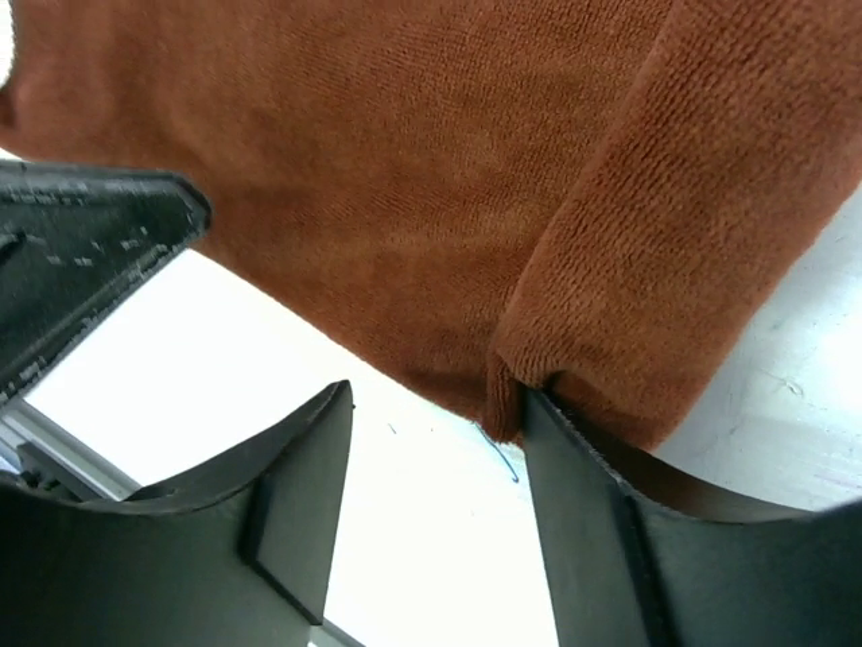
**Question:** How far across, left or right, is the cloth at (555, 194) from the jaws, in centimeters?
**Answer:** Estimate: 2.7 cm to the right.

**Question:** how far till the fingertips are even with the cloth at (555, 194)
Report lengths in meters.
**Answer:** About 0.019 m along the axis.

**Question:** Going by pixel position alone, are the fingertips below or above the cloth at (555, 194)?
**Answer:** The fingertips appear below the cloth at (555, 194) in the image.

